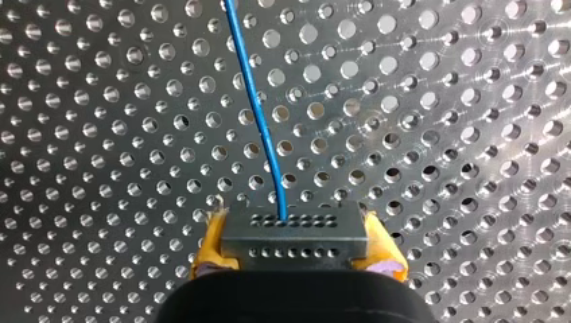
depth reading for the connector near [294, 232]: 11.6 cm.
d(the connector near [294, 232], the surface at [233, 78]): 13.4 cm.
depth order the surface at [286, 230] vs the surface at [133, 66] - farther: The surface at [133, 66].
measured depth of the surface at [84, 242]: 27.9 cm.
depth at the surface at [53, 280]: 29.4 cm.
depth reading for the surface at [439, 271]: 24.4 cm.
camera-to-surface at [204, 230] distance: 26.0 cm.
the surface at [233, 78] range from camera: 22.6 cm.
